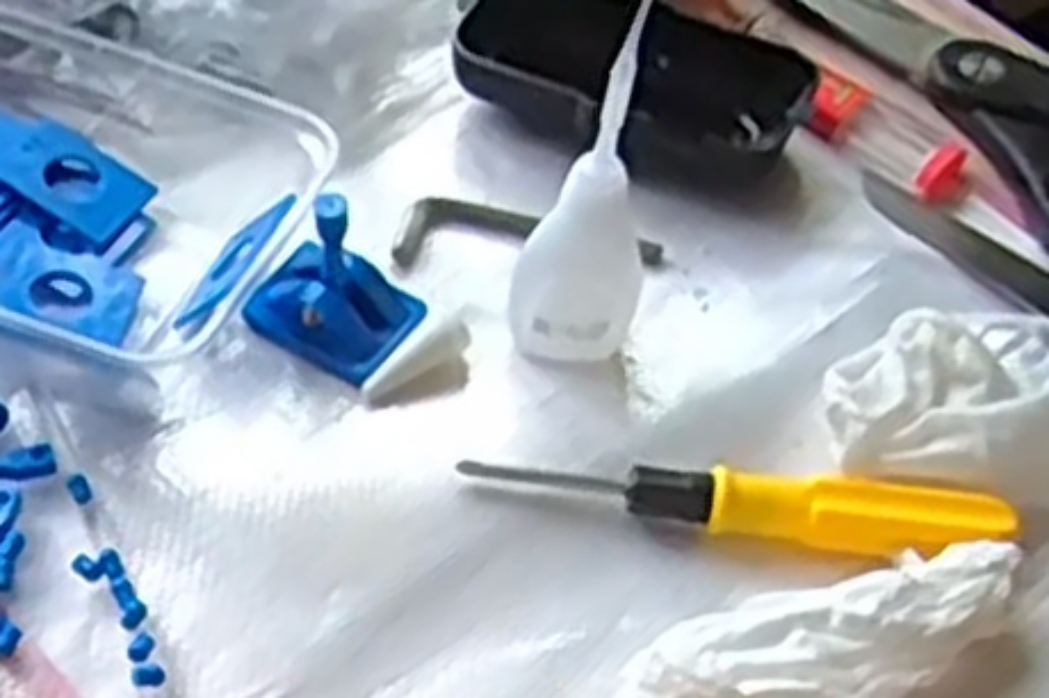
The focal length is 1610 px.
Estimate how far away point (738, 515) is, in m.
0.414
